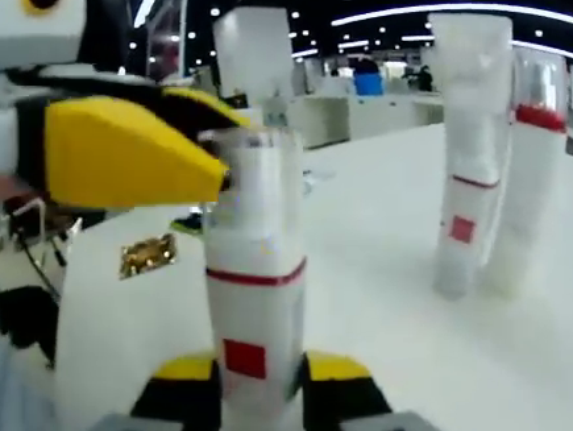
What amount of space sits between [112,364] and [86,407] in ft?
0.128

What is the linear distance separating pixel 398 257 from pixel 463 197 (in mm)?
90

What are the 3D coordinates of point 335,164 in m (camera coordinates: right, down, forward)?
(0.086, -0.090, 0.475)

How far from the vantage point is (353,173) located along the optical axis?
41.9 centimetres

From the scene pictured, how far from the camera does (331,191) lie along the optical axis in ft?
1.177

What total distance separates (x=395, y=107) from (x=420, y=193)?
2469 mm

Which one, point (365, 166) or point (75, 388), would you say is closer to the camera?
point (75, 388)

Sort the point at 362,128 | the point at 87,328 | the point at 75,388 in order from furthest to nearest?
the point at 362,128 → the point at 87,328 → the point at 75,388

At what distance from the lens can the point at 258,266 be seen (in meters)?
0.070

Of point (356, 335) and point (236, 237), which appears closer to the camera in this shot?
point (236, 237)

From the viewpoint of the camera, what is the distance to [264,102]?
4054 millimetres

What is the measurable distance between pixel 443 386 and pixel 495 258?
14.2cm

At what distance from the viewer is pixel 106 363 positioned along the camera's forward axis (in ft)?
0.453

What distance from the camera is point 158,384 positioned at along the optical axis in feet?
0.245

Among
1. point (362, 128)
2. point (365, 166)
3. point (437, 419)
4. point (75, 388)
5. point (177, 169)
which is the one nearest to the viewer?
point (177, 169)

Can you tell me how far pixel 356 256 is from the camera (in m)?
0.227

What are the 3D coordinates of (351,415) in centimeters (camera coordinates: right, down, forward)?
(2.0, 5.7, 6.3)

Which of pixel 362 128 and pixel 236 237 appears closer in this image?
pixel 236 237

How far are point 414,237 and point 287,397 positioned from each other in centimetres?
19.8

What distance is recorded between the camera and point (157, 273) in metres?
0.233

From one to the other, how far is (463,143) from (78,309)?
1.062 feet

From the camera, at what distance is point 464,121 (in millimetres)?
138

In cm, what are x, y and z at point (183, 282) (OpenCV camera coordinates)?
(-8.6, 5.6, 21.7)
